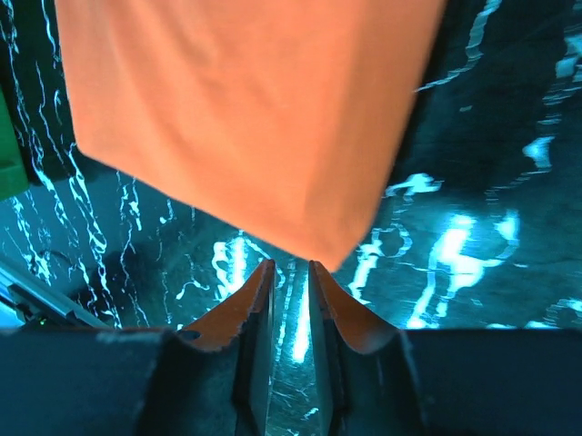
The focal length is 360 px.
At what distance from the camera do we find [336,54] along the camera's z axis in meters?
0.14

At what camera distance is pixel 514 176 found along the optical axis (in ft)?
0.47

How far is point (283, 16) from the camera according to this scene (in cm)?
14.0

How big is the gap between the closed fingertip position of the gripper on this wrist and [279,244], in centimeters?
4.4

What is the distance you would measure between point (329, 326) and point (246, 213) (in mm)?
112

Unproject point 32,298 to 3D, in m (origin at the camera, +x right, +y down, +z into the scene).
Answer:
(-0.370, 0.108, 0.496)

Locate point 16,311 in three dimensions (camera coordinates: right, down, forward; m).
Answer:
(-0.403, 0.129, 0.510)

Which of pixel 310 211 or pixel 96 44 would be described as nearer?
pixel 310 211

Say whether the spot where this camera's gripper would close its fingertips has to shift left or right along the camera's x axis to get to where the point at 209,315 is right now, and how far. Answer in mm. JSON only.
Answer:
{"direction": "left", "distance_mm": 20}

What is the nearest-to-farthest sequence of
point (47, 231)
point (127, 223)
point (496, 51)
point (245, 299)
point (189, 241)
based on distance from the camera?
point (245, 299) → point (496, 51) → point (189, 241) → point (127, 223) → point (47, 231)

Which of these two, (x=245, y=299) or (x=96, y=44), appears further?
(x=96, y=44)

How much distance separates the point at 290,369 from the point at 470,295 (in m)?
0.15

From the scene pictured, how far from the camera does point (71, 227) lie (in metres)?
0.35

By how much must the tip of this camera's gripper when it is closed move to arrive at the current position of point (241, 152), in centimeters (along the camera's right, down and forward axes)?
(-2.5, -5.4, 2.7)

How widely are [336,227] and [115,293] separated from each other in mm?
297

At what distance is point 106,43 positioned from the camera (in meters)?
0.19

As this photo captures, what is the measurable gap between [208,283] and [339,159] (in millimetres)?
167

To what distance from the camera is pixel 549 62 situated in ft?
0.40

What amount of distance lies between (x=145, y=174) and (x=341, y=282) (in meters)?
0.14

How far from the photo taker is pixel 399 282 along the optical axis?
19.0 cm

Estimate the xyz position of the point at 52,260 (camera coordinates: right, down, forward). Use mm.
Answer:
(-285, 45, 414)

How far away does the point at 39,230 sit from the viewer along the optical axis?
39.4 cm

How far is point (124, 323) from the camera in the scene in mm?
391

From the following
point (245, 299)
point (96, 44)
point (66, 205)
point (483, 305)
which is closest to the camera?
point (245, 299)

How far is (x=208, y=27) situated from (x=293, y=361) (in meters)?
0.23

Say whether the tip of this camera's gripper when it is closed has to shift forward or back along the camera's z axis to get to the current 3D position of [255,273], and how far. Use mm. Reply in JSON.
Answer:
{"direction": "back", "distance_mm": 22}
